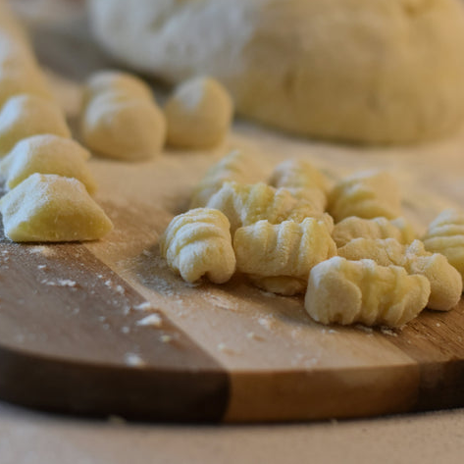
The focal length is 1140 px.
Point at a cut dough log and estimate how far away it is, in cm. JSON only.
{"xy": [52, 211], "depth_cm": 27.8}
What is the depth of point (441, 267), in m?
0.282
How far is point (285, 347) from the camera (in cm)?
25.6
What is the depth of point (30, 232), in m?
0.279
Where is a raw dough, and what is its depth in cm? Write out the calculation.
Pixel: (364, 293)
Endpoints: (307, 289), (428, 296)
Span in pixels = sqrt((428 - 307)**2 + (296 - 289)**2) = 121 px
Physical span ~ 2.8 cm
Distance from the camera = focal length * physical span / span in pixels = 1140 * 2.8 / 121 = 26.4 cm
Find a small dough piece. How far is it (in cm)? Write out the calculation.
Pixel: (262, 205)
Endpoints: (210, 199), (332, 218)
Span in pixels = sqrt((332 - 210)**2 + (218 - 199)**2) = 123 px
Physical span ~ 3.1 cm
Distance from the camera = focal length * physical span / span in pixels = 1140 * 3.1 / 123 = 28.7 cm
